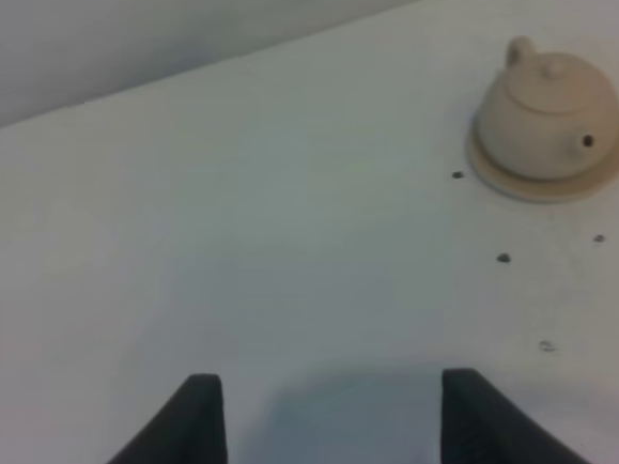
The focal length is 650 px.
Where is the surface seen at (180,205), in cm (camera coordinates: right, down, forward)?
(-9.9, -2.0, 49.6)

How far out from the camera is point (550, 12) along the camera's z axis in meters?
0.554

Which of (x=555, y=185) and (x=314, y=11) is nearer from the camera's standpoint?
(x=555, y=185)

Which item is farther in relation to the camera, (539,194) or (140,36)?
(140,36)

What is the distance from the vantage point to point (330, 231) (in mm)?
452

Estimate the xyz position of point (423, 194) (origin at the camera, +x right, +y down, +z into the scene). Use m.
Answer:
(0.081, -0.027, 0.459)

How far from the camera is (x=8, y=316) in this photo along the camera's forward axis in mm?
461

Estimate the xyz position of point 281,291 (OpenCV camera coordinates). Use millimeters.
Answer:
(-18, 39, 428)

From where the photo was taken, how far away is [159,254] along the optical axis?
0.468 meters

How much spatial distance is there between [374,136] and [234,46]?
0.626 feet

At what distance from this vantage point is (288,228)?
18.15 inches

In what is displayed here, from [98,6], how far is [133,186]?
16.2 cm

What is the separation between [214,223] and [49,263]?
0.126 m

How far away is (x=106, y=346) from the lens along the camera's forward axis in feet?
1.403

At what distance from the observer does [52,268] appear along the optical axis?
0.481m

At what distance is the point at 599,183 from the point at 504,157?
0.207 ft

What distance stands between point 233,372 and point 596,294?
219 millimetres

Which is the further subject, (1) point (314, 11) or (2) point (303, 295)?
(1) point (314, 11)

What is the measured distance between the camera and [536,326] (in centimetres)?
37.8

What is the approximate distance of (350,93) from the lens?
54.0cm

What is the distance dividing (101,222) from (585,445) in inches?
14.21
